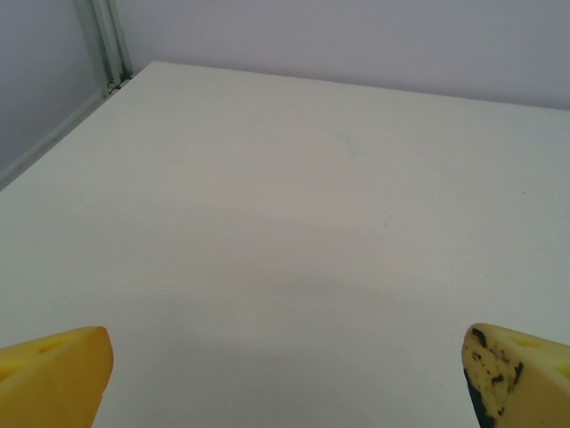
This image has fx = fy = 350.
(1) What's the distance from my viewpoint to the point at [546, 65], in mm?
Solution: 376mm
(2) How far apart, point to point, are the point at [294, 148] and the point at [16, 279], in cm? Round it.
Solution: 23cm
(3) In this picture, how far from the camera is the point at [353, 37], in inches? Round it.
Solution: 15in
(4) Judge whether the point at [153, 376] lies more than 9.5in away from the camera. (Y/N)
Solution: N
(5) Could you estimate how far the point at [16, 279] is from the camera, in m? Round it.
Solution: 0.21m
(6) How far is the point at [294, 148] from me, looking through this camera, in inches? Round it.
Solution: 13in
